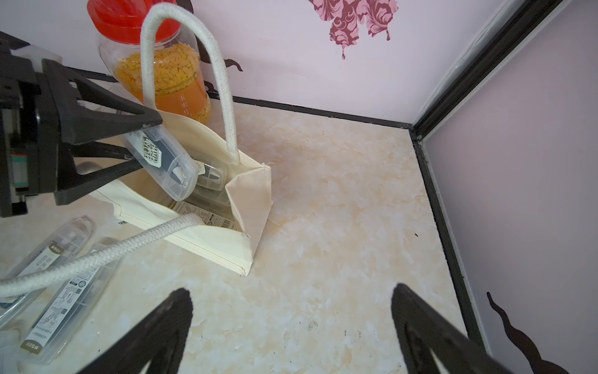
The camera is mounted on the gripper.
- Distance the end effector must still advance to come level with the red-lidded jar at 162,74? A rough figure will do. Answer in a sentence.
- The fingertips would come level with the red-lidded jar at 162,74 after a forward move of 29 centimeters.
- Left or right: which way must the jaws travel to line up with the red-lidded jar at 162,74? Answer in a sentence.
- With respect to the fingers, the red-lidded jar at 162,74 is located on the left.
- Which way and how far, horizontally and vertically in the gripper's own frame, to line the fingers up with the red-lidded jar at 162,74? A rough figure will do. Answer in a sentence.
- It's 20 centimeters left and 8 centimeters up in the gripper's frame.
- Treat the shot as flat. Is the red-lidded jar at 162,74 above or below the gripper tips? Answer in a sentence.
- The red-lidded jar at 162,74 appears above the gripper tips in the shot.
